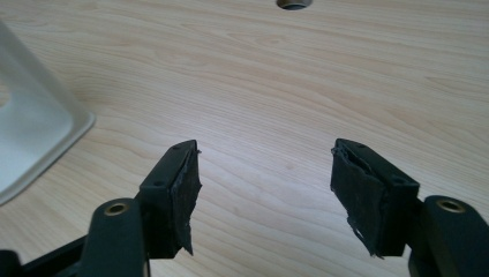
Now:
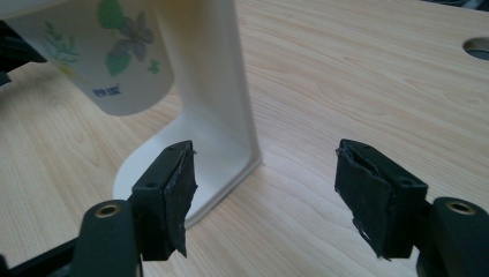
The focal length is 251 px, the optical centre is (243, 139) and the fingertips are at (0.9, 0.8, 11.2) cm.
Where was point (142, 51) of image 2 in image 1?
out of view
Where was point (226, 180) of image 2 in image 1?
[52, 147]
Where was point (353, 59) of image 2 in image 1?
[189, 24]
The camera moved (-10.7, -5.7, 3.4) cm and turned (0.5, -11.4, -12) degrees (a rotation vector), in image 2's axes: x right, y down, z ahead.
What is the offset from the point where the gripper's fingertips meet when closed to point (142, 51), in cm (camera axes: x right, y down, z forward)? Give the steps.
Same point in image 1: out of view, so can't triangulate
Depth ≈ 15.3 cm
Right of the camera = (x - centre x) * depth / focal length = (142 - 243) * 15.3 / 251 = -6.2 cm
Down from the camera = (y - centre y) * depth / focal length = (51 - 139) * 15.3 / 251 = -5.4 cm
Offset = (right, down, depth) - fingertips = (-6.2, -5.4, 15.3) - (0.9, 0.8, 11.2) = (-7.1, -6.2, 4.1) cm
Between the fingers? no
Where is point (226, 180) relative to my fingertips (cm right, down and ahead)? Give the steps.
Same point in image 1: (52, 147)
Lens distortion: small
Corrected for the turn = (52, 147) rotated by (-0.5, 11.4, 12) degrees = (123, 118)
Shift in x = 123 - 226 = -103 px
Pixels from centre = 123 - 243 = -120 px
Depth = (focal length * move right - pixels from centre * move ahead) / shift = (251 * (-10.7) - (-120) * 3.4) / (-103) = (-2685.7 - (-408)) / (-103) = -2277.7 / (-103) = 22.1 cm
Right of the camera = (x - centre x) * depth / focal length = (226 - 243) * 22.1 / 251 = -1.5 cm
Down from the camera = (y - centre y) * depth / focal length = (180 - 139) * 22.1 / 251 = 3.6 cm
Offset = (right, down, depth) - fingertips = (-1.5, 3.6, 22.1) - (0.9, 0.8, 11.2) = (-2.4, 2.8, 10.9) cm
Between the fingers? no
